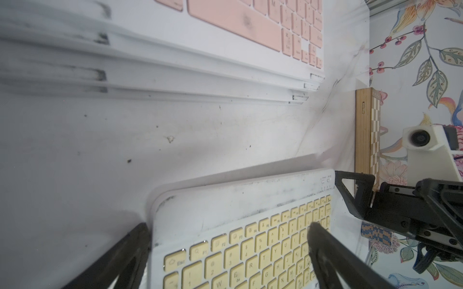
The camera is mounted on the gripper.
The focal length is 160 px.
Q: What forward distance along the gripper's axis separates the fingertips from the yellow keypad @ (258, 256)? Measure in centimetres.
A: 2.1 centimetres
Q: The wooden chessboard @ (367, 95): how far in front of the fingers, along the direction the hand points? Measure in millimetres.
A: 314 millimetres
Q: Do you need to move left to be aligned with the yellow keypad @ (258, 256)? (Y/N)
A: N
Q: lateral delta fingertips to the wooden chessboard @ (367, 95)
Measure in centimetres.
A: 31.8 centimetres to the right
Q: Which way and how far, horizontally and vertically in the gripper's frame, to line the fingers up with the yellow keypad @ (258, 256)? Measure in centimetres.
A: 2.5 centimetres to the right; 6.0 centimetres down
